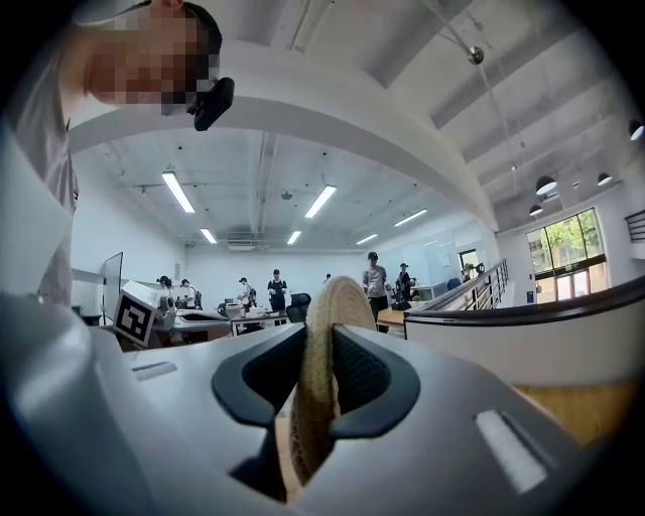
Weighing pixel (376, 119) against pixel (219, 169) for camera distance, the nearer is pixel (376, 119).
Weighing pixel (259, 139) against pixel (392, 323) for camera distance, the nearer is pixel (392, 323).
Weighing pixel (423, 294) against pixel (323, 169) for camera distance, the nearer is pixel (323, 169).
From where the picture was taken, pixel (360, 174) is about 3.5 m away.
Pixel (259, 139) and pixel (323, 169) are 1.6 m apart.
